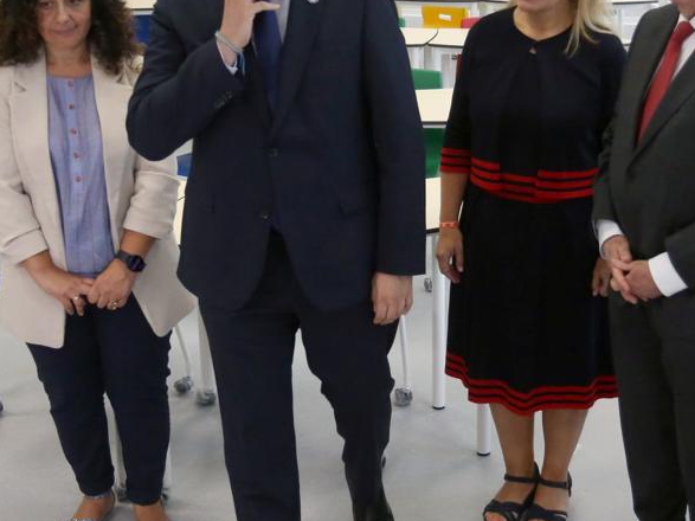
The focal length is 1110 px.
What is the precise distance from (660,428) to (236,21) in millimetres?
1406

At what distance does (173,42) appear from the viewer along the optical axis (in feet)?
7.65

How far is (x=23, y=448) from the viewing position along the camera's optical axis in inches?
148

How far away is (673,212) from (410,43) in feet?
12.5

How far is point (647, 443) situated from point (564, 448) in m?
0.42

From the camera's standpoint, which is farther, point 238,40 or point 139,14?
point 139,14

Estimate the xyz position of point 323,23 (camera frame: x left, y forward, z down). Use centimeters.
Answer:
(5, 228, -49)

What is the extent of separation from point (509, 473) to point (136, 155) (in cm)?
138

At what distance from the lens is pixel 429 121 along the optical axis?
14.1 ft

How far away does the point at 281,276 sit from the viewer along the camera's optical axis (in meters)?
2.47

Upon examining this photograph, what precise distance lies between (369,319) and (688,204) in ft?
2.50

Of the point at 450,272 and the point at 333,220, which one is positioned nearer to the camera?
the point at 333,220

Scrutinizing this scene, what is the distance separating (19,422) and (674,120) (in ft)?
8.41

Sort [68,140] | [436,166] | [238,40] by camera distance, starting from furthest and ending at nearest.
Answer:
[436,166] → [68,140] → [238,40]

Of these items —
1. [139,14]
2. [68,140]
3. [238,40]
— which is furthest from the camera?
[139,14]

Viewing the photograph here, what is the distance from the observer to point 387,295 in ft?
8.14

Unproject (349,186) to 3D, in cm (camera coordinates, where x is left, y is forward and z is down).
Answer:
(-1, 239, -16)

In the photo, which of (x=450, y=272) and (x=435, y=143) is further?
(x=435, y=143)

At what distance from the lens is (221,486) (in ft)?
11.5

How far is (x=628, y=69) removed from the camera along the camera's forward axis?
2.51m

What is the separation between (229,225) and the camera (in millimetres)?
2400

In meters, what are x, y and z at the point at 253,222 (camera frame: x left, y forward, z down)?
(0.20, 2.38, -0.08)

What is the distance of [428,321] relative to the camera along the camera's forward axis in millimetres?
4638
